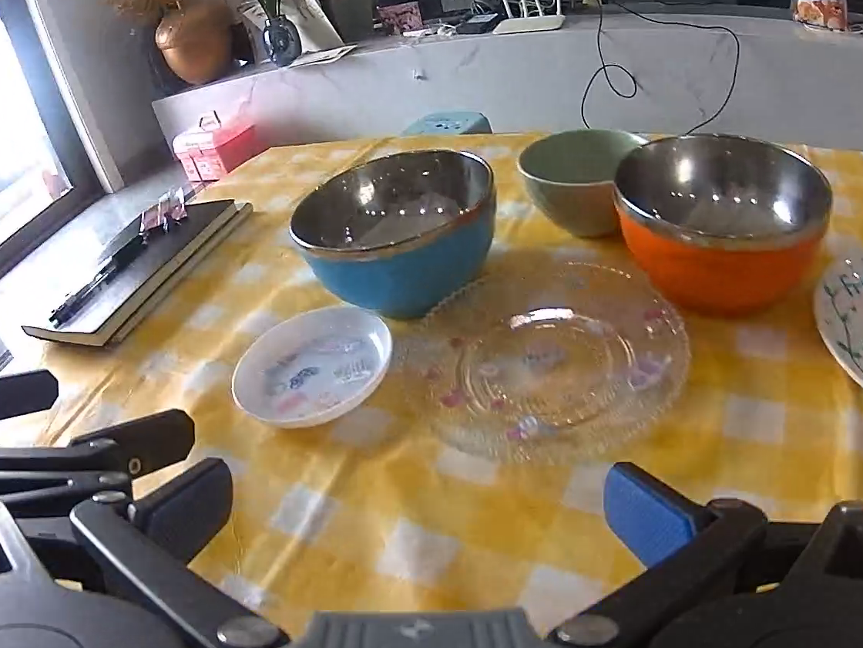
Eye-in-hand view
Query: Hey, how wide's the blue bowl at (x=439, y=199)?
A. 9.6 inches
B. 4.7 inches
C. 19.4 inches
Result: B.
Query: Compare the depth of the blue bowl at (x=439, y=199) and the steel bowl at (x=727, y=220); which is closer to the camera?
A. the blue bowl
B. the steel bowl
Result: B.
